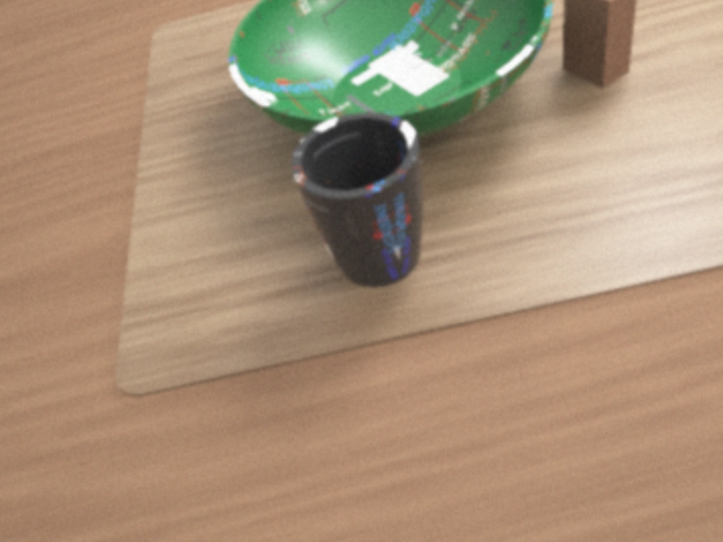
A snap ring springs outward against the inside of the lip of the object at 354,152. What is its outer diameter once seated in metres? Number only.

0.045

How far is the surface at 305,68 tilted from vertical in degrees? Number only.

58

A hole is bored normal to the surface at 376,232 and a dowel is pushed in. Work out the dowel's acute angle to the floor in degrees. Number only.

5

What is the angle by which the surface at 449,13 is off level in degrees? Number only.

34

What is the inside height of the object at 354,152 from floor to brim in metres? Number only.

0.059

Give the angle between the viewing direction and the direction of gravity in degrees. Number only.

42

